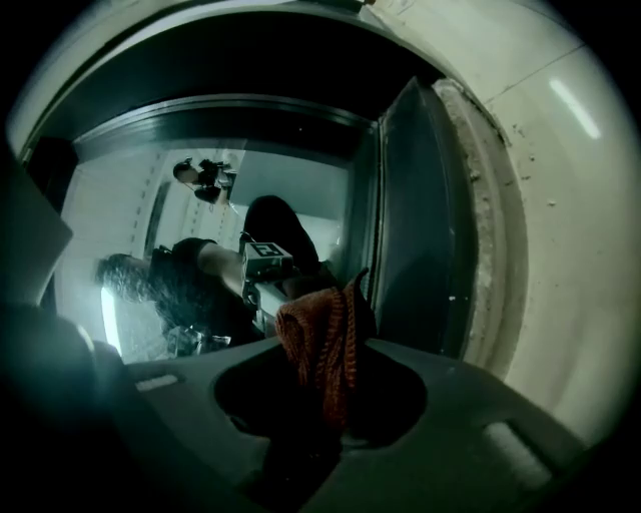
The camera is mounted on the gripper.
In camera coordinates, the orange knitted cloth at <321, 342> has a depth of 7.7 cm.
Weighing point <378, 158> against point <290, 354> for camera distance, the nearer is point <290, 354>.
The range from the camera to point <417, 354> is 6.2 cm.
